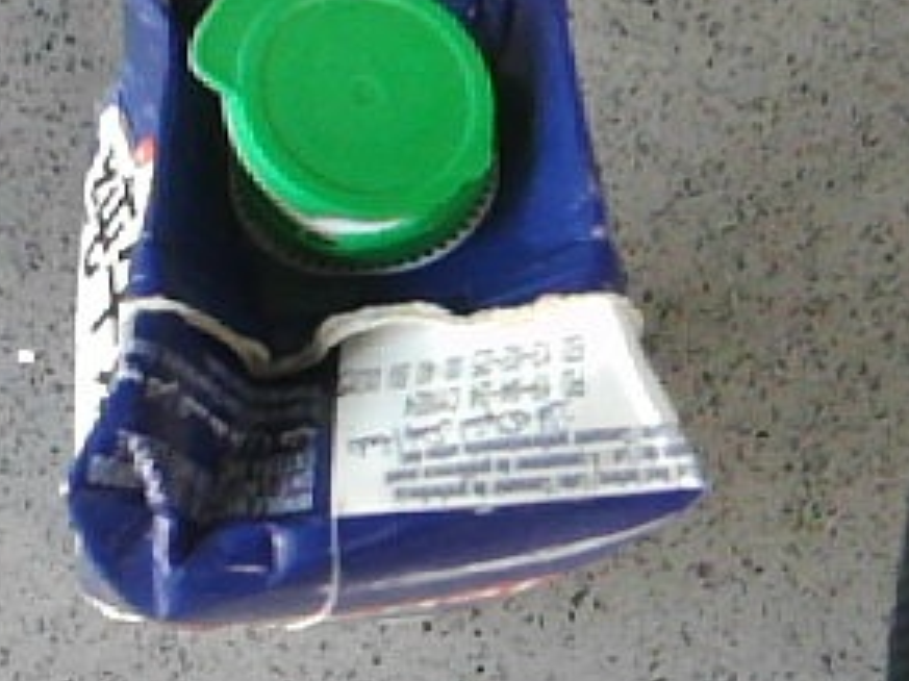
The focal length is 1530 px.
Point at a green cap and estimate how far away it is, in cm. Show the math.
Position in the image: (348, 82)
Opposite edges: (235, 152), (476, 48)
Span in the image = sqrt((476 - 235)^2 + (152 - 48)^2) = 262 px
Actual span: about 3.0 cm
Depth = focal length * actual span / span in the image = 1530 * 3.0 / 262 = 17.5 cm
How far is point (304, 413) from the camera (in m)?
0.166
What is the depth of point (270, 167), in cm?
16.5
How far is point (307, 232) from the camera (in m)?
0.172
